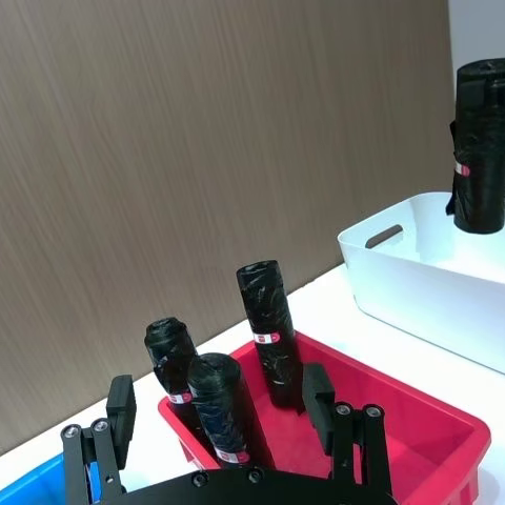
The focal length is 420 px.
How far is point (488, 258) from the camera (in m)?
0.579
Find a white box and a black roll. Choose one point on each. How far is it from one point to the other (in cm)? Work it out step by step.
White box: pixel (456, 288), depth ≈ 42.0 cm
Black roll: pixel (259, 279), depth ≈ 42.4 cm
Difference in the image plane ≈ 20.2 cm
Depth difference = 42.4 - 42.0 = 0.4 cm
Distance = √(difference in the image plane² + depth difference²) = √(20.2² + 0.4²) = 20.2 cm
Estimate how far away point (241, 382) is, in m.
0.301
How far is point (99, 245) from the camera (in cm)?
54.6
